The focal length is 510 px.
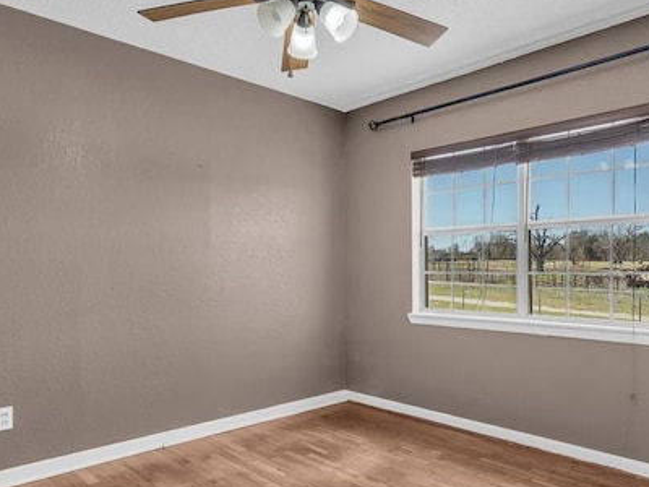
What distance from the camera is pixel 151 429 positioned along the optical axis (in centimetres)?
344

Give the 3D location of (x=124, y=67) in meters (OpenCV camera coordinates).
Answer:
(-1.31, -1.15, 3.47)

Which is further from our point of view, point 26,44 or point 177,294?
point 177,294

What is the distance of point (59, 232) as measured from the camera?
3161 millimetres

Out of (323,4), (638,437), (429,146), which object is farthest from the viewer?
(429,146)

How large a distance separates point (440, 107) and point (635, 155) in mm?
1442

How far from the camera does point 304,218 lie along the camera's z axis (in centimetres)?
447

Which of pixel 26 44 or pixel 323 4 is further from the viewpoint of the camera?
pixel 26 44

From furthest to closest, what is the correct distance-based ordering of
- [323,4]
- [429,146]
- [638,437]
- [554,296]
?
1. [429,146]
2. [554,296]
3. [638,437]
4. [323,4]

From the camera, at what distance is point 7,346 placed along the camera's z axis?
9.60 ft

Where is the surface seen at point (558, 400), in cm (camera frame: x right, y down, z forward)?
(152, 102, 319)

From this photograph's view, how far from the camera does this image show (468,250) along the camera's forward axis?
3.95 metres

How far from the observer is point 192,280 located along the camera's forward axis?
3.73 meters

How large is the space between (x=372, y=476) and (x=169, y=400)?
1527mm

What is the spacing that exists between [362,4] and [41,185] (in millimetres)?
2168

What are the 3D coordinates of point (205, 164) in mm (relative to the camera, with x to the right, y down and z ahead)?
(-875, -573, 3847)

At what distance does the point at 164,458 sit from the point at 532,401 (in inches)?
96.6

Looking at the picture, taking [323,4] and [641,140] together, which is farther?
[641,140]

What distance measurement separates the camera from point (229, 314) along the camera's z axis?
12.9 feet

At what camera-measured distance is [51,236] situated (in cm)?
313

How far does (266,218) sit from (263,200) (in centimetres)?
15

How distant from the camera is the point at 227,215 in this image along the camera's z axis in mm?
3962

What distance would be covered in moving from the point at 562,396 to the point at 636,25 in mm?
2298
